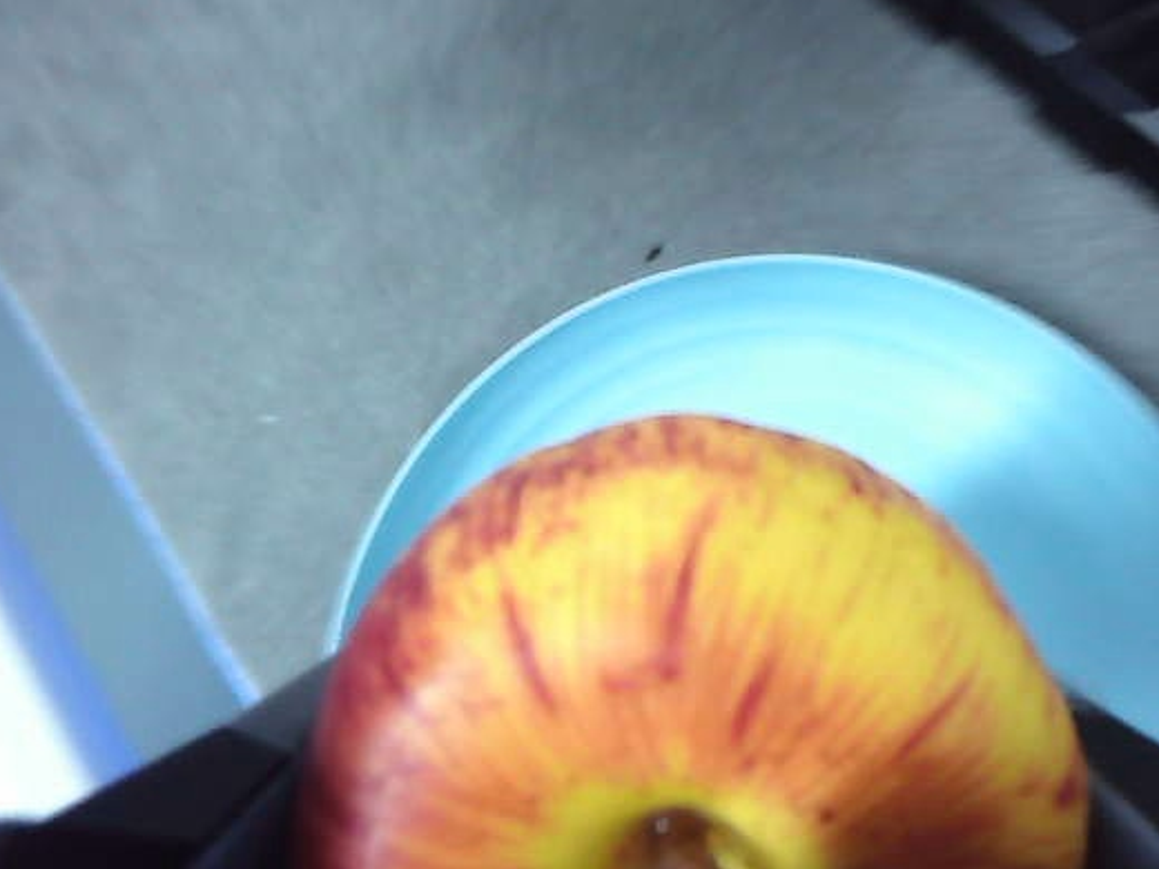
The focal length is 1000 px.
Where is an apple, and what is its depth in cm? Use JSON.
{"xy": [687, 656], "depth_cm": 7.5}
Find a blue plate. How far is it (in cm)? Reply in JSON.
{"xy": [1122, 555], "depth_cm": 21.5}
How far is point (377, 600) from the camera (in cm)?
9.0
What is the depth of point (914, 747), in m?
0.077
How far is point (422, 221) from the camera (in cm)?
27.8
